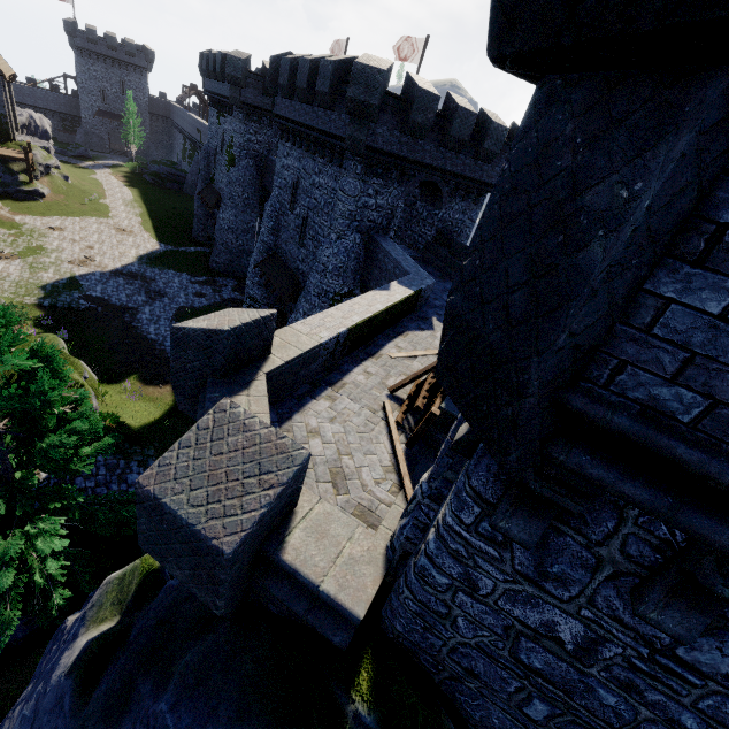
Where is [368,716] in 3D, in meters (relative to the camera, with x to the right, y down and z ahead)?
(0.04, 3.30, 3.43)

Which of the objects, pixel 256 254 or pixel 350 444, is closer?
pixel 350 444

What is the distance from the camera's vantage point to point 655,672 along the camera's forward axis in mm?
2669

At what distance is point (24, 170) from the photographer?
121ft

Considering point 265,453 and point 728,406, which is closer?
point 728,406

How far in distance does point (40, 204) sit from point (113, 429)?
115 ft

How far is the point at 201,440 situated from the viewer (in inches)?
165

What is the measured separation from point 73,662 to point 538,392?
831cm

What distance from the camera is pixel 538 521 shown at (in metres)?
2.52

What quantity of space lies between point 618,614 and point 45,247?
4024cm

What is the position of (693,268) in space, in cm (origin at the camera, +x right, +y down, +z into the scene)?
(128, -37, 143)

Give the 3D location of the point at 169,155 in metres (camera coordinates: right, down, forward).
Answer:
(-38.71, -41.42, 73.08)

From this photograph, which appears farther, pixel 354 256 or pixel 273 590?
pixel 354 256

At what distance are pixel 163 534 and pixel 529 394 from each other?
4067 mm

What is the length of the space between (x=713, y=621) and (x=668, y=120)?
9.71 feet

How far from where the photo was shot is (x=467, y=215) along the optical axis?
22755 millimetres

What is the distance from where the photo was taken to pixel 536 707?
3368 mm

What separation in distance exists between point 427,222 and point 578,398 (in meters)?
22.6

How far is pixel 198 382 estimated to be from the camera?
21.8 ft

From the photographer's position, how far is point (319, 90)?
17287 mm

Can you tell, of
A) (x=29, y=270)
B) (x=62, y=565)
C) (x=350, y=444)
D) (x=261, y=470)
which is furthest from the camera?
(x=29, y=270)

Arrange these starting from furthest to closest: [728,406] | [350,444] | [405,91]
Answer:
[405,91] > [350,444] > [728,406]

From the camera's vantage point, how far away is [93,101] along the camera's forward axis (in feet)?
202
